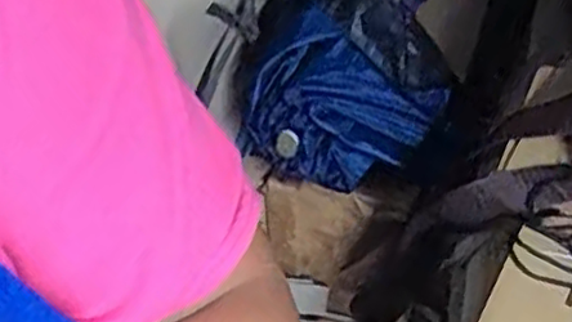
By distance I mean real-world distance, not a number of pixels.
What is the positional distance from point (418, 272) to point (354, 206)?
0.065 m

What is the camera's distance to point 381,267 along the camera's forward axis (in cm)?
60.1

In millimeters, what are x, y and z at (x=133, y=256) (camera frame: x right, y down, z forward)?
(-46, 29, 246)

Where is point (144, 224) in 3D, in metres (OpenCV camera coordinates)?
(-0.043, 0.019, 0.248)

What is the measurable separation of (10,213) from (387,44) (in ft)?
1.297

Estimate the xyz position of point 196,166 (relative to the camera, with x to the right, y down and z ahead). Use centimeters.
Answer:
(-2.9, 0.2, 27.0)

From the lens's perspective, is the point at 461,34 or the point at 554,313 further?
the point at 461,34

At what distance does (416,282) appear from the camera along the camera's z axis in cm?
58.7

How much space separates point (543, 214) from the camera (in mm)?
445

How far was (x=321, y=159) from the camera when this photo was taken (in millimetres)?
573

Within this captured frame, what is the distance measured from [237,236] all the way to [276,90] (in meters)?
0.284

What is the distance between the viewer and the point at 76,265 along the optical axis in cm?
23.0

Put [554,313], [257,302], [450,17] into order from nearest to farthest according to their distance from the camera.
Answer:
[257,302]
[554,313]
[450,17]

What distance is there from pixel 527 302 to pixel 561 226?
0.047 metres

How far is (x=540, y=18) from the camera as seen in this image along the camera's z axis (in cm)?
69.5

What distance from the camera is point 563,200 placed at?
0.456 m

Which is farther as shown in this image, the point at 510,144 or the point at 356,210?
the point at 356,210

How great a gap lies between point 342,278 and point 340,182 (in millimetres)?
92

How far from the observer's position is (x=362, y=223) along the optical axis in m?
0.586

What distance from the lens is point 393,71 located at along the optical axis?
1.870ft

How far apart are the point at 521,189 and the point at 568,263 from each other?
54mm

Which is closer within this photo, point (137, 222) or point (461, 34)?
point (137, 222)

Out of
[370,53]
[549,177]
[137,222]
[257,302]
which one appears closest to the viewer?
[137,222]
